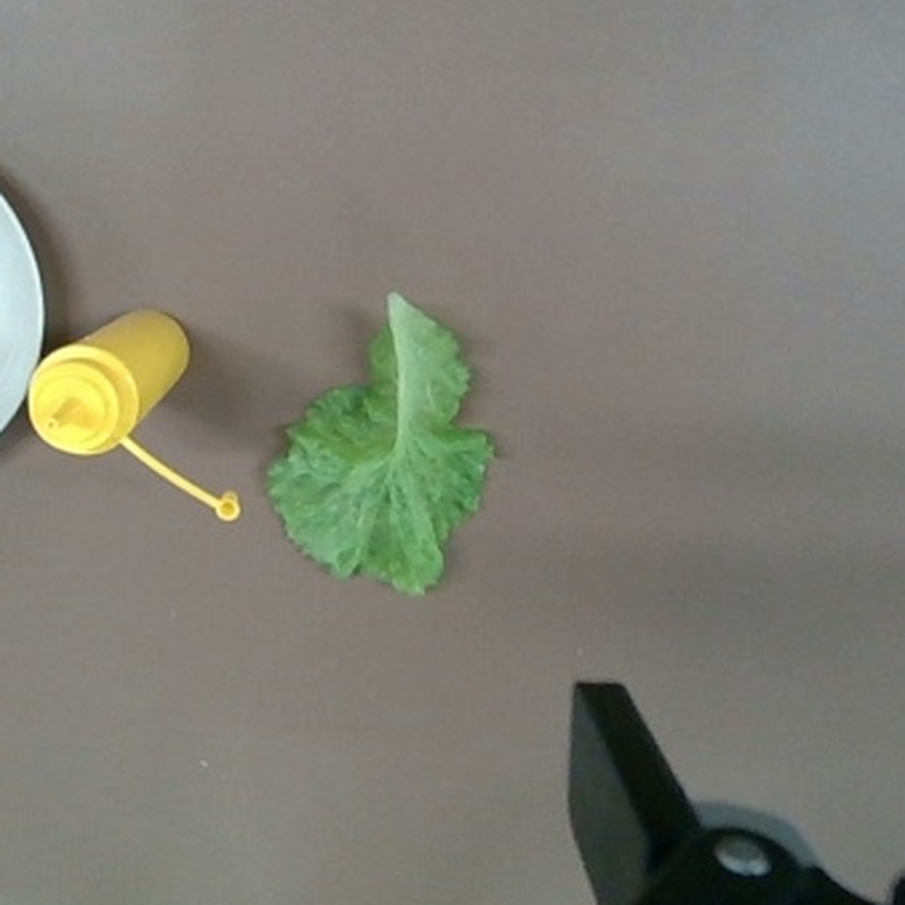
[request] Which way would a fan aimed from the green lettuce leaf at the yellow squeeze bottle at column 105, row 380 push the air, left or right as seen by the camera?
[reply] left
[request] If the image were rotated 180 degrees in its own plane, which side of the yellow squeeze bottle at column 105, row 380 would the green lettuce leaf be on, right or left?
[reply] left
